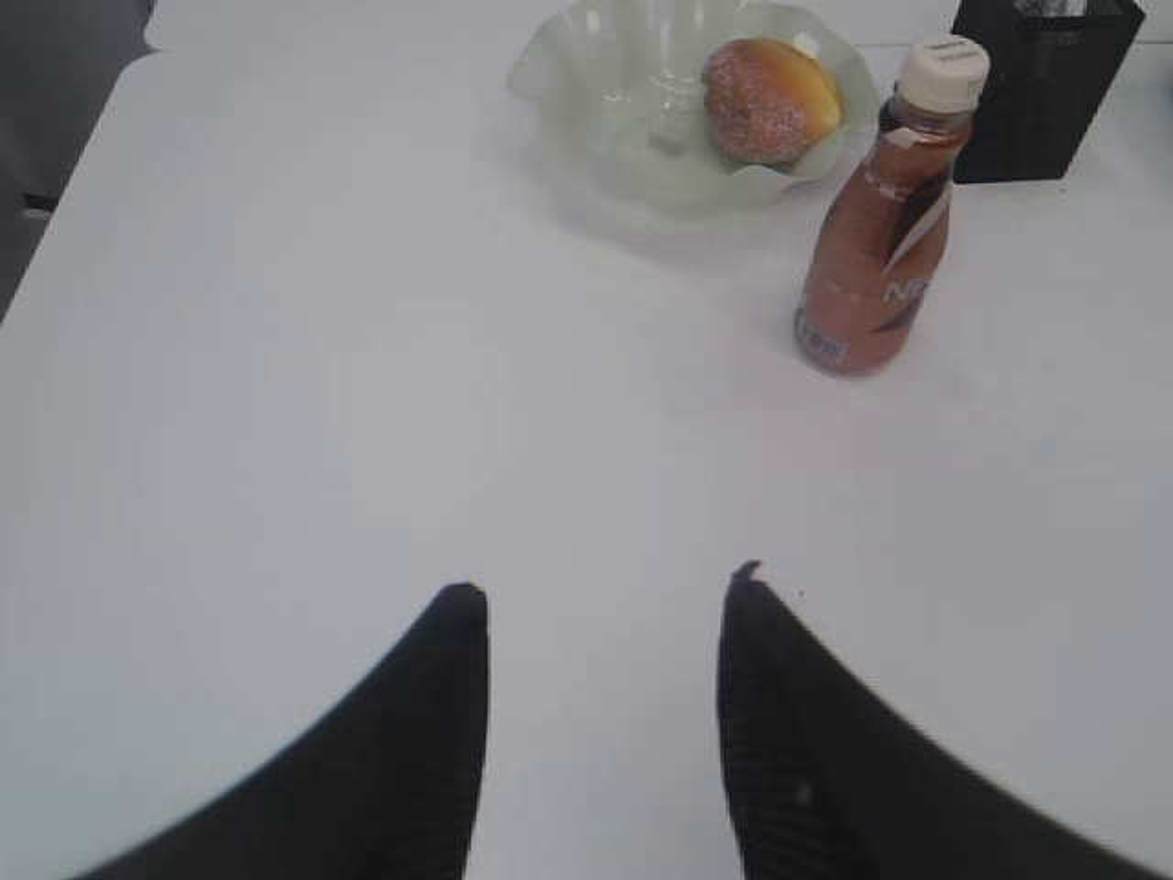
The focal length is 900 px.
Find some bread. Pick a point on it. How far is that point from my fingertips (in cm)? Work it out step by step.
Where the fingertips would meet: pixel (603, 647), depth ≈ 12.0 cm
Bread: pixel (772, 99), depth ≈ 51.7 cm
Forward = object depth − fingertip depth = 51.7 − 12.0 = 39.7 cm
Right of the fingertips ≈ 10.4 cm
Down from the fingertips ≈ -20.8 cm
Distance = √(forward² + right² + down²) = √(39.7² + 10.4² + (-20.8)²) = 46.0 cm
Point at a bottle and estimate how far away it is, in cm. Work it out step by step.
Pixel: (886, 228)
Edges: (827, 370), (967, 39)
Size in pixels = √((967 − 827)² + (370 − 39)²) = 359 px
Real size ≈ 16.4 cm
Depth = focal length × real size / size in pixels = 900 × 16.4 / 359 = 41.1 cm
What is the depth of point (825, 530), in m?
0.41
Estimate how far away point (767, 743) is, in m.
0.09
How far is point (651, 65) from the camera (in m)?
0.61
